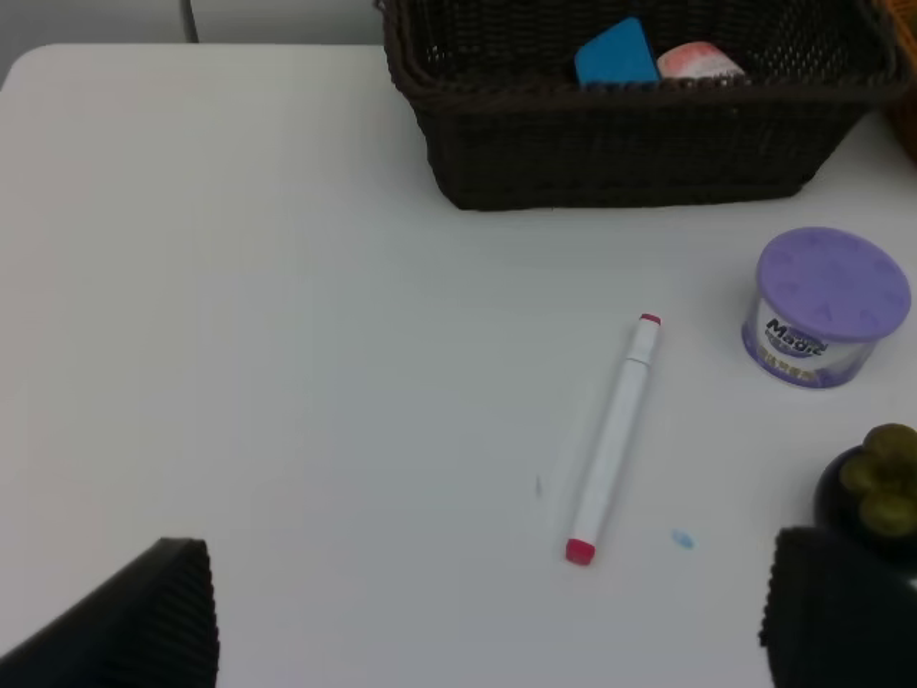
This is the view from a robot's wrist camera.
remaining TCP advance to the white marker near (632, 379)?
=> 32.6 centimeters.
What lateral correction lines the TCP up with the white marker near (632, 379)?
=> 8.9 centimeters to the right.
